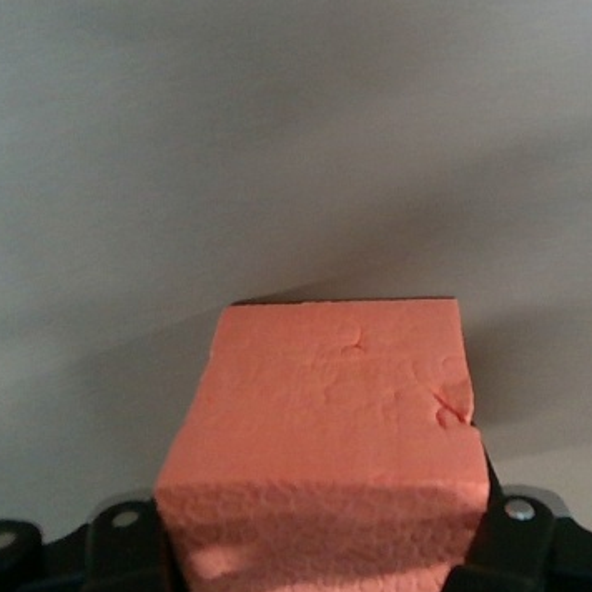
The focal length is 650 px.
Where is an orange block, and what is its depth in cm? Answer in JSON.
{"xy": [323, 483], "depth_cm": 10.9}
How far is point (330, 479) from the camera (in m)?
0.109
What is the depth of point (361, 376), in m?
0.137
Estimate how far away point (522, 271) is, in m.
0.166
